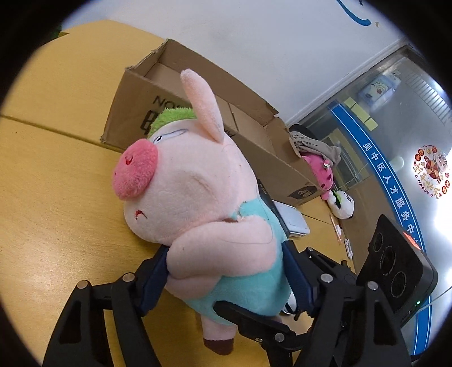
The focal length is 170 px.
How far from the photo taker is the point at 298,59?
69.0cm

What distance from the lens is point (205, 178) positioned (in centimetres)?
8.8

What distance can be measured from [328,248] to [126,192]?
1.860 ft

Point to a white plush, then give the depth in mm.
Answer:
[343, 205], 691 mm

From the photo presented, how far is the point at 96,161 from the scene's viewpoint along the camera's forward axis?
0.136m

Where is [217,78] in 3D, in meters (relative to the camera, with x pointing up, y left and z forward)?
(0.326, 0.027, 0.404)

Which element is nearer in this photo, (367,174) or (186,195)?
(186,195)

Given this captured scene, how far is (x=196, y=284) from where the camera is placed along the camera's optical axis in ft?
0.291

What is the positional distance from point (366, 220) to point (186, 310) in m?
0.970

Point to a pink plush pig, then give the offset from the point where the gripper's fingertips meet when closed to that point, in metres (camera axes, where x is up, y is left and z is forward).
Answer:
(198, 203), offset (0.030, 0.015, -0.042)

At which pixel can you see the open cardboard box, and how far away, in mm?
[226,83], 425 mm

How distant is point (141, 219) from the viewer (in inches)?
3.82

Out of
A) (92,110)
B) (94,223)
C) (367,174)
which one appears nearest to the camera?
(94,223)

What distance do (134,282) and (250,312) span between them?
6.6cm

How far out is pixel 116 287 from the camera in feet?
0.197

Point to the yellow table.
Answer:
(57, 184)

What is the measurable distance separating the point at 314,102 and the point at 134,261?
1280 millimetres

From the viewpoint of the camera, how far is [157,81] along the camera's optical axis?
266 millimetres

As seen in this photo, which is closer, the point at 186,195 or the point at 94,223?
the point at 186,195

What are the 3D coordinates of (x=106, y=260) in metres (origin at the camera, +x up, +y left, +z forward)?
(-0.051, 0.095, 0.107)

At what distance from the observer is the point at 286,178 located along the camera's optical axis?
28.6 centimetres
